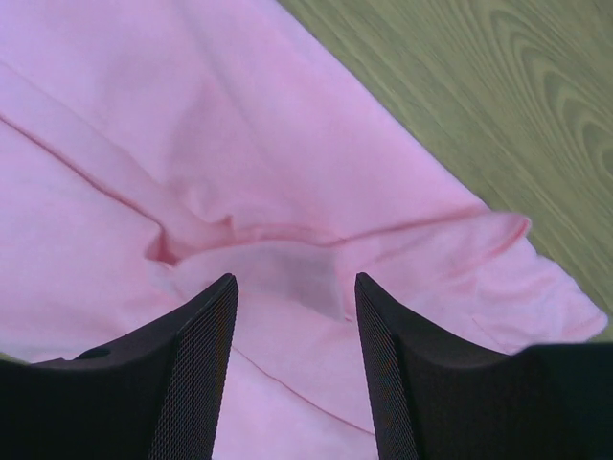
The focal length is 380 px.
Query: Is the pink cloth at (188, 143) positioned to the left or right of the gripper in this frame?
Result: Left
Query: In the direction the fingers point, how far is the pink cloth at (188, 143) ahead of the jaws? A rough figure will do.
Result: 0.07 m
